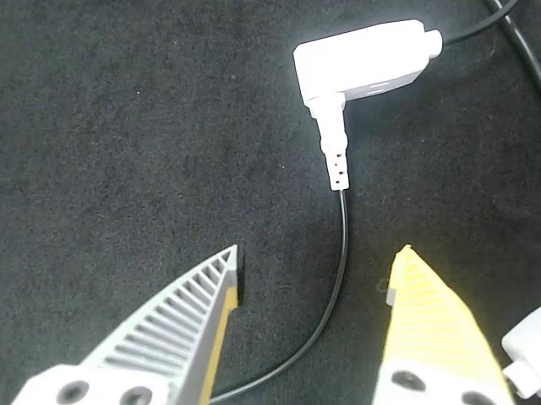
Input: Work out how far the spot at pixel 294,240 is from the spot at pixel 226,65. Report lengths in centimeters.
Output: My estimate is 8.6 cm.
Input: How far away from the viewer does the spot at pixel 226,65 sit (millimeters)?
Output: 178 mm.
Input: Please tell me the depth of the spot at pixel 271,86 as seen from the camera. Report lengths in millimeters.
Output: 175 mm, roughly.
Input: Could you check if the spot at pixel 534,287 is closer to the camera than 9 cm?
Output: no
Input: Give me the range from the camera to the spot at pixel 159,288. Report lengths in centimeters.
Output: It's 16.8 cm away.
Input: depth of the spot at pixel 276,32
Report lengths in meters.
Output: Roughly 0.178 m from the viewpoint.
